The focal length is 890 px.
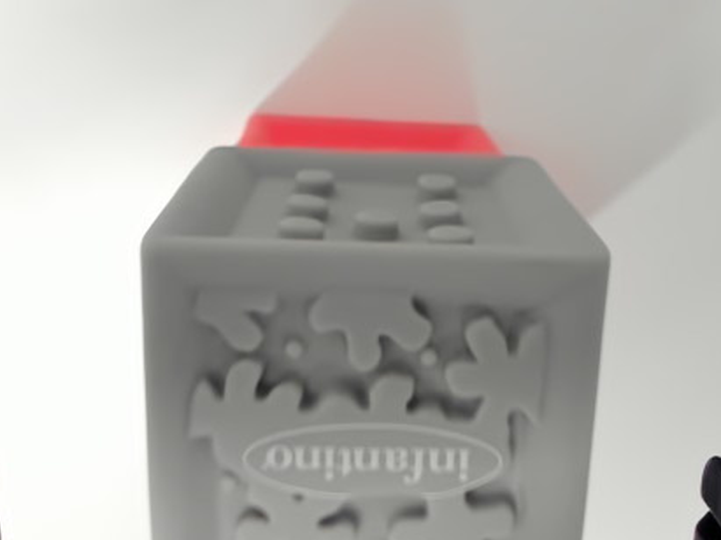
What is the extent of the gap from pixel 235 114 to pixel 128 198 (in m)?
0.033

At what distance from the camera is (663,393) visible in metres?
0.226

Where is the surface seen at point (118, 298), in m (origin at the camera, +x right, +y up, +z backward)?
(-0.059, -0.007, -0.218)

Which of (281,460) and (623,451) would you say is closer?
(281,460)

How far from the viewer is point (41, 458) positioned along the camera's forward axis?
9.18 inches

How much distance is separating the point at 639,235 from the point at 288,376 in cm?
12.9

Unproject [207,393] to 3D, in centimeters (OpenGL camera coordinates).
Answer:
(-1.9, -1.5, -10.9)

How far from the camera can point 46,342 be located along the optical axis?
0.222 metres

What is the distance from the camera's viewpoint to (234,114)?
0.203 m

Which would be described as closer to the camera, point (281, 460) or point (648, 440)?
point (281, 460)

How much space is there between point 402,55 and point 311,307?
10.6 cm

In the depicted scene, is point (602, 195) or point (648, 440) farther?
point (648, 440)

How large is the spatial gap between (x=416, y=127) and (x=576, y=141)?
37 millimetres

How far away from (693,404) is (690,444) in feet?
0.038

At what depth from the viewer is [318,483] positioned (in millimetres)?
113

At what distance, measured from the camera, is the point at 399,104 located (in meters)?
0.202

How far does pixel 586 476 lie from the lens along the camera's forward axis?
0.376ft

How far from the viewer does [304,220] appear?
0.384ft

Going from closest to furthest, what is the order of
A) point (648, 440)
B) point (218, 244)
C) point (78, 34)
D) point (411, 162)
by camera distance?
point (218, 244), point (411, 162), point (78, 34), point (648, 440)

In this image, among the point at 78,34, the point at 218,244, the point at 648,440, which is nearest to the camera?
the point at 218,244

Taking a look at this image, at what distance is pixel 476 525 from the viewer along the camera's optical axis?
11.5 cm

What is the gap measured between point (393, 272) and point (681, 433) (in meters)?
0.152

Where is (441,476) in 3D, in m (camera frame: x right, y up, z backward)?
(0.010, -0.026, -0.113)
